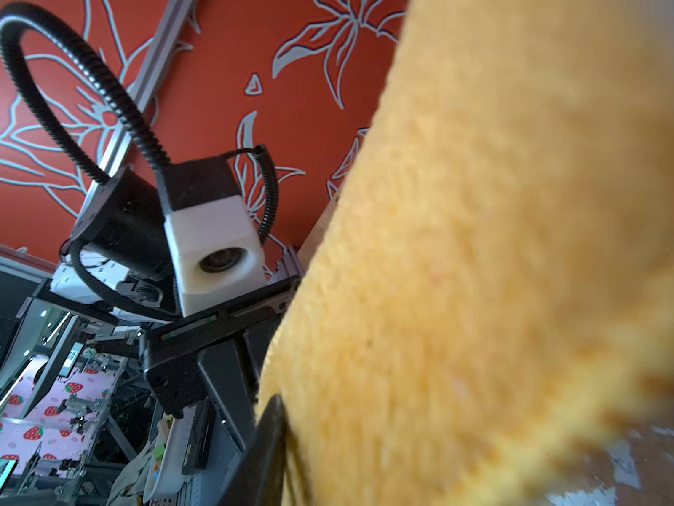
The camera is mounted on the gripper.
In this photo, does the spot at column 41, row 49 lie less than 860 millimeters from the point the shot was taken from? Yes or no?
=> yes
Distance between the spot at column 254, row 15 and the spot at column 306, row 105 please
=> approx 178 millimeters
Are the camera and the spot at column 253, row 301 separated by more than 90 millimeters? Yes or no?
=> yes
